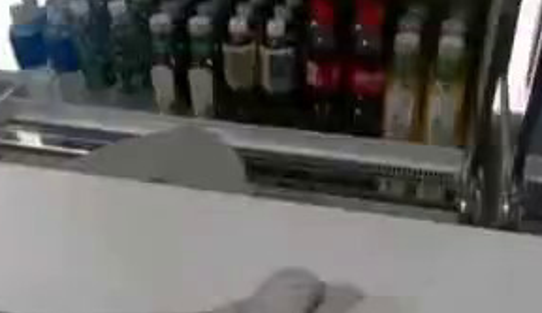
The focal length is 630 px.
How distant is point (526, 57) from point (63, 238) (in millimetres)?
773

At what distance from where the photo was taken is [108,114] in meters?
1.207

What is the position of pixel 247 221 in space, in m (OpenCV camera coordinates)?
(-0.011, 0.032, 0.303)

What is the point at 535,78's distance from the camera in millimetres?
910

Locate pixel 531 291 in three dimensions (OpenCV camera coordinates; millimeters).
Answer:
(110, 56, 255)

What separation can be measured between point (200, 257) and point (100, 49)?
3.231 ft

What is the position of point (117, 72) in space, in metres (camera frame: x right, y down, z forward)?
(-0.290, -0.155, 1.211)

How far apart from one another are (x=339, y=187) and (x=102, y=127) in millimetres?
456

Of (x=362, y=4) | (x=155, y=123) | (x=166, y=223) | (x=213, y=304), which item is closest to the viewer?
(x=213, y=304)

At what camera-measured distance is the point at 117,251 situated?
28.7 centimetres

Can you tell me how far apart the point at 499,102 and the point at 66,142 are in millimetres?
805

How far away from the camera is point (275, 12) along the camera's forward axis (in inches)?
44.72

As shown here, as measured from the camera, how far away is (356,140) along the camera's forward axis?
1.102 metres

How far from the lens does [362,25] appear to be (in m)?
1.031

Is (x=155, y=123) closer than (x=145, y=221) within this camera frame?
No

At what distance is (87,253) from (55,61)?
40.17 inches

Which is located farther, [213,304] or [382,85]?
[382,85]

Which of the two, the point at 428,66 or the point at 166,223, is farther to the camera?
the point at 428,66

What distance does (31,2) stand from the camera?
126.3 centimetres

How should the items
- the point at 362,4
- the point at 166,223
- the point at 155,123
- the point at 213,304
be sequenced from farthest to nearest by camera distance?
the point at 155,123, the point at 362,4, the point at 166,223, the point at 213,304

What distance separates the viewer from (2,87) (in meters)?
2.125

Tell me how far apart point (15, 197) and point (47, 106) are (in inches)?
38.44

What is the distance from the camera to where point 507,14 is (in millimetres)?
860
